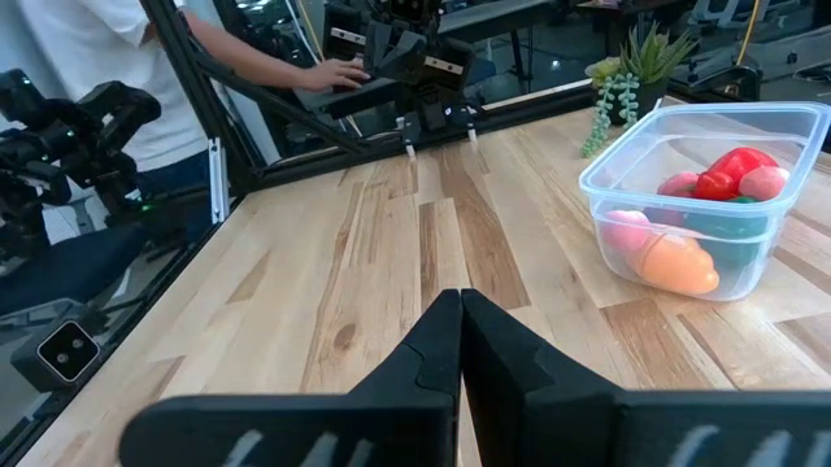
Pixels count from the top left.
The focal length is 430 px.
please estimate depth for the tupperware
Roughly is fine. Reply in plain English.
=> From the viewpoint of this photo, the tupperware is 25cm away.
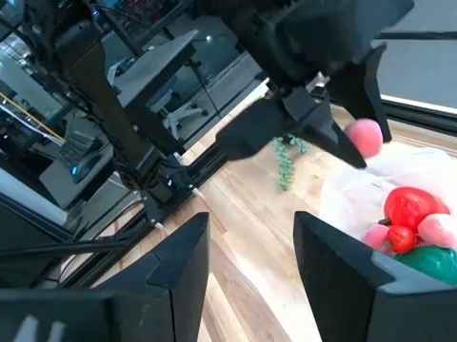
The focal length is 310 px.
please estimate depth for the pink fruit at <435, 227>
Roughly is fine. Reply in plain English.
=> From the viewpoint of this photo, the pink fruit at <435, 227> is 28cm away.
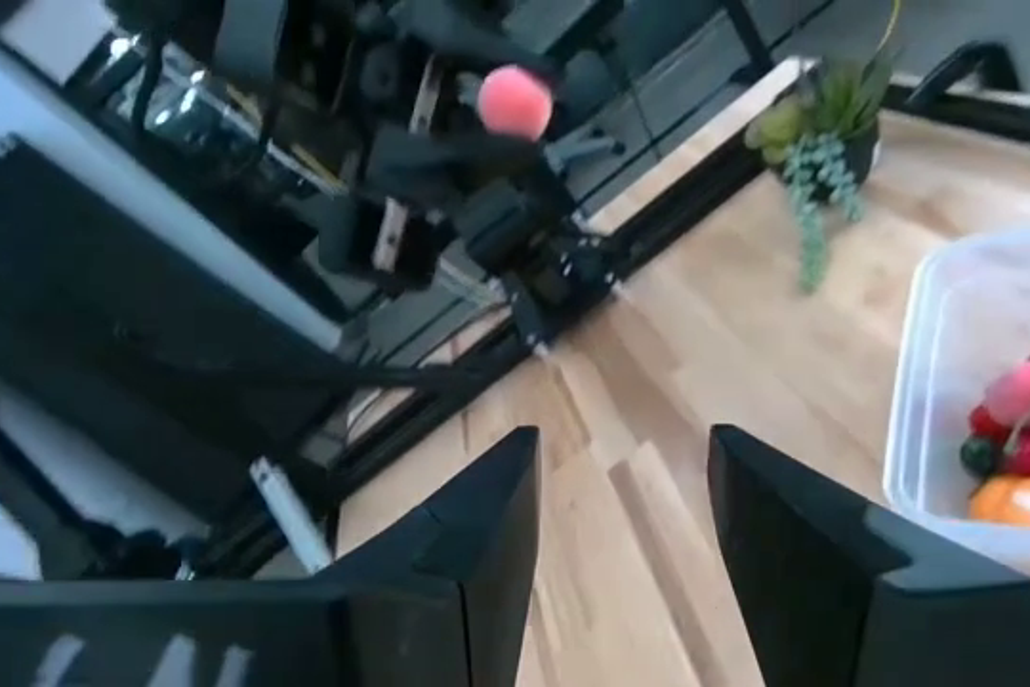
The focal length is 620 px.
please estimate depth for the pink fruit at <1017, 392>
Roughly is fine. Reply in plain English.
=> From the viewpoint of this photo, the pink fruit at <1017, 392> is 30cm away.
